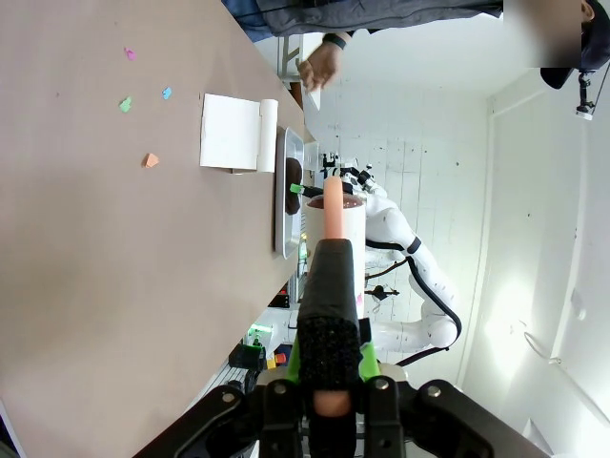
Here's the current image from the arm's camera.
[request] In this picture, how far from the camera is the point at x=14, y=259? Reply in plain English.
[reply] Approximately 17 cm.
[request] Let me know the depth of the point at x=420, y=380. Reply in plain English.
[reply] Close to 396 cm.
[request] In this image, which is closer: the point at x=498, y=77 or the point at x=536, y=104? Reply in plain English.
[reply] The nearer one is the point at x=536, y=104.
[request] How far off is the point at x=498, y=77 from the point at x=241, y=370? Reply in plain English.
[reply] The distance is about 348 cm.
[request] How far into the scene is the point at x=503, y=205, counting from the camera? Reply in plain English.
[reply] The camera is 321 cm from the point at x=503, y=205.
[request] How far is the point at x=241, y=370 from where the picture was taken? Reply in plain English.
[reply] 108 cm.
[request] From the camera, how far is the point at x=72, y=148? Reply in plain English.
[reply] Somewhere near 22 cm.
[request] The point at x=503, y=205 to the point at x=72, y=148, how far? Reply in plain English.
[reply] Looks like 376 cm.
